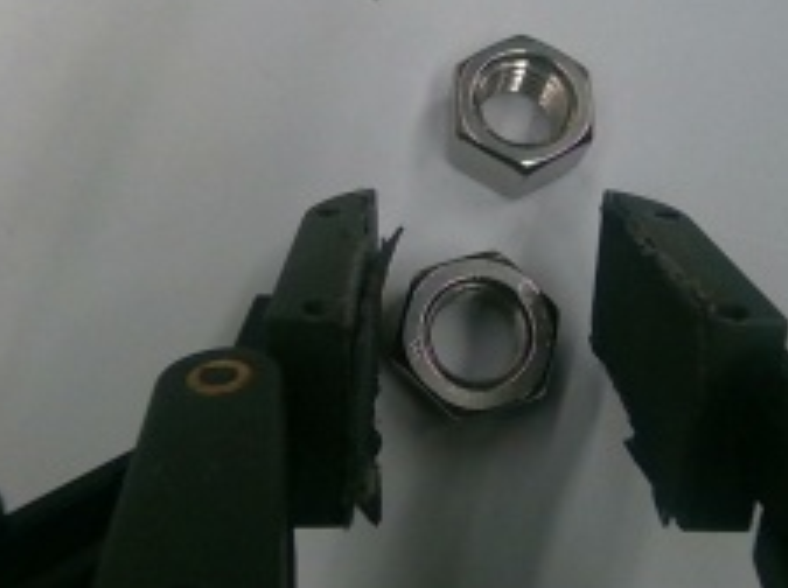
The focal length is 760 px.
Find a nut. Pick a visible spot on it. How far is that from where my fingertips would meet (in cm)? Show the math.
Where the fingertips would meet: at (489, 257), depth ≈ 11.4 cm
Nut: at (520, 68), depth ≈ 11.8 cm
Forward = object depth − fingertip depth = 11.8 − 11.4 = 0.4 cm
Right of the fingertips ≈ 0.5 cm
Down from the fingertips ≈ -2.9 cm
Total distance = √(forward² + right² + down²) = √(0.4² + 0.5² + (-2.9)²) = 3.0 cm
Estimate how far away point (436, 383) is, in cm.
10.0
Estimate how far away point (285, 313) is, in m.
0.071
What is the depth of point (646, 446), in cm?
8.2
